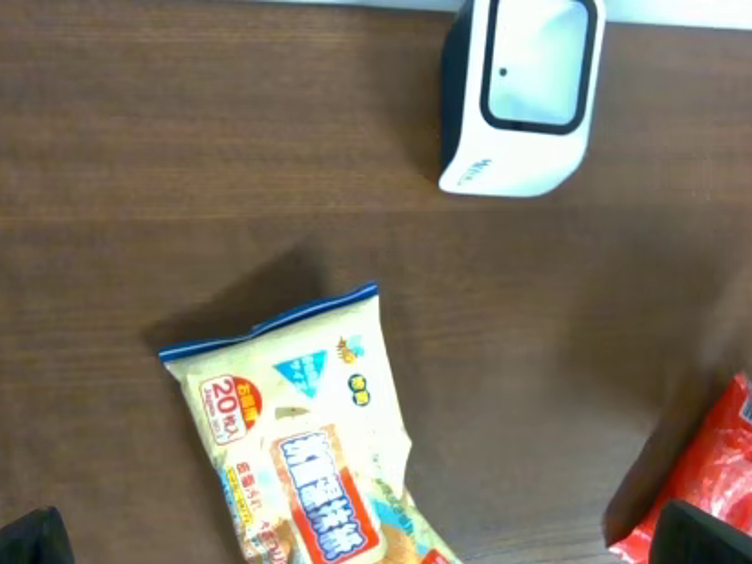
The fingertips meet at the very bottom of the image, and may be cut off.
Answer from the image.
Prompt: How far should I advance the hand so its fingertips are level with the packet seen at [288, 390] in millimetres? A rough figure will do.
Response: 232

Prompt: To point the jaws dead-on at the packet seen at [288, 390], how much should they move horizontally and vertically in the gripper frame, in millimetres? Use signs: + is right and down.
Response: [-46, 117]

